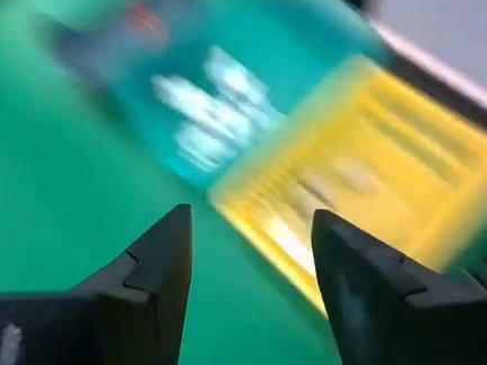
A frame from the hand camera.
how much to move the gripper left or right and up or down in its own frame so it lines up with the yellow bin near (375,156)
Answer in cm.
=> 11 centimeters to the right, then 4 centimeters down
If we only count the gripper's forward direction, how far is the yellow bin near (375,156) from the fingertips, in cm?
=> around 17 centimeters
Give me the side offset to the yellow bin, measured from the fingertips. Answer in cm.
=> 11 centimeters to the right
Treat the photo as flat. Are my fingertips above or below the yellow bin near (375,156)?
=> below
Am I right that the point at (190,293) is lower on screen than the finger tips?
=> yes
